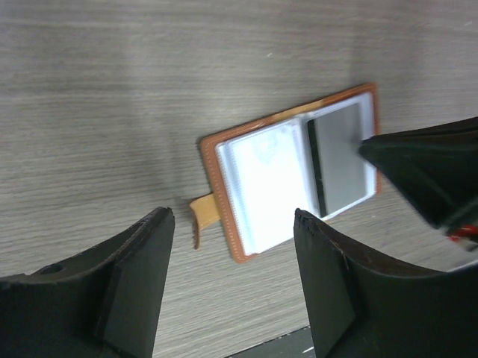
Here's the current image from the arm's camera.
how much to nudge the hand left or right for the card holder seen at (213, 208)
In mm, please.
15 mm to the left

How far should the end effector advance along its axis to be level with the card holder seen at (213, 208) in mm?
39 mm

